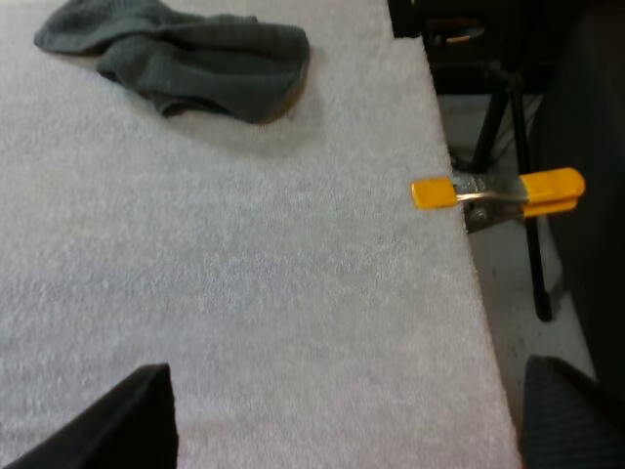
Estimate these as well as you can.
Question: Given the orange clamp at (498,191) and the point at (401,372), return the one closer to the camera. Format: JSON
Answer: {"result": "point at (401,372)"}

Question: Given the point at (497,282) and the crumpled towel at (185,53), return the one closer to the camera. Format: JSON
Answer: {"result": "crumpled towel at (185,53)"}

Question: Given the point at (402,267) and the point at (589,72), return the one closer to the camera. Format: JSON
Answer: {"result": "point at (402,267)"}

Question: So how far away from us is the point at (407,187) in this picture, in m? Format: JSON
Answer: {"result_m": 0.458}

